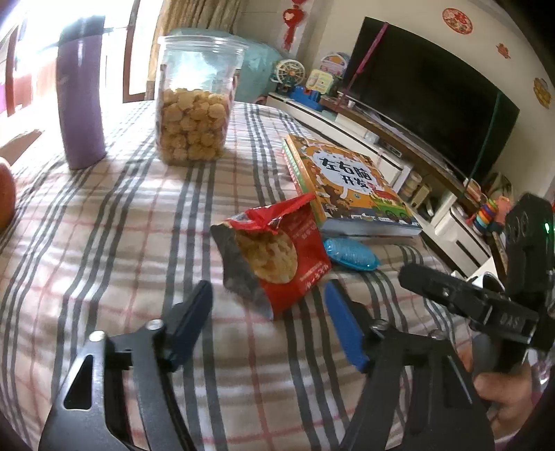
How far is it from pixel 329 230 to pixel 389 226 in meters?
0.081

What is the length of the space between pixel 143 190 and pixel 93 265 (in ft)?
0.305

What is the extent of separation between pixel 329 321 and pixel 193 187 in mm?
175

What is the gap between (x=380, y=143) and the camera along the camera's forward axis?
3.941 feet

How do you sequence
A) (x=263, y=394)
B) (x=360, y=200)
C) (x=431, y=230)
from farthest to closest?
(x=431, y=230)
(x=360, y=200)
(x=263, y=394)

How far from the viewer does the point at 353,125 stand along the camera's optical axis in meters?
1.209

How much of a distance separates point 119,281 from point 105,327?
3.7 centimetres

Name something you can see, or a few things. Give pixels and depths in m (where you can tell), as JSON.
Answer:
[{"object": "picture book", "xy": [343, 183], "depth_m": 0.237}, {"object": "small blue wrapper", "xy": [350, 254], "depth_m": 0.178}, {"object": "open red snack bag", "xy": [277, 256], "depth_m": 0.133}, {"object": "purple bottle", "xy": [81, 101]}]

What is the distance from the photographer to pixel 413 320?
14.7cm

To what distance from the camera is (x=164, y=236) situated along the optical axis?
16.0 cm

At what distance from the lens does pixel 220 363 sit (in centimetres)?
10.5

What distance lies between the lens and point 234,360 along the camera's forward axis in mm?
108

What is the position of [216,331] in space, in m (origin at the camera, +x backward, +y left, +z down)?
(-0.118, 0.031, 0.063)

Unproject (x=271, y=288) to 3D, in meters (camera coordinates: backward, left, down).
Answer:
(-0.116, -0.002, 0.033)

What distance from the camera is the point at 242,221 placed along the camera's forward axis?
0.438ft

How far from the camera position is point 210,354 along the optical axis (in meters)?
0.108

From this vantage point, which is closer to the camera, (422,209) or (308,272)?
(308,272)

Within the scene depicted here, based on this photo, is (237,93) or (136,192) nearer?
(136,192)
